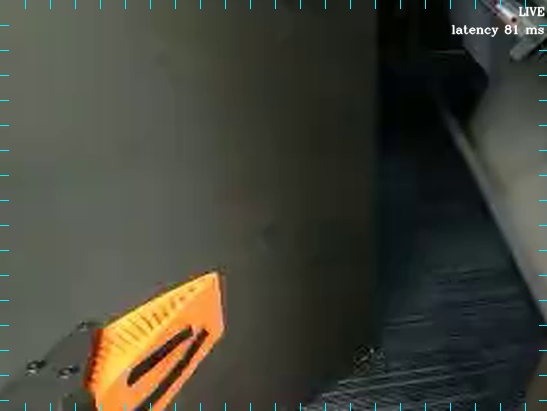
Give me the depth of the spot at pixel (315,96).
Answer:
649 millimeters
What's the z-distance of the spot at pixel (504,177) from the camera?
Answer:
1385 millimeters
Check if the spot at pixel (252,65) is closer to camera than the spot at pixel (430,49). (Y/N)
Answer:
Y
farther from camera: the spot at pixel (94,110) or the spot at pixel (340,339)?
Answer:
the spot at pixel (340,339)
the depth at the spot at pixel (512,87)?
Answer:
1425 millimeters
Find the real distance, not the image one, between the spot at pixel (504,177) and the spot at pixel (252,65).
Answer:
1115 millimeters
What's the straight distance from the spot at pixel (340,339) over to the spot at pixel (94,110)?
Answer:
725 millimeters
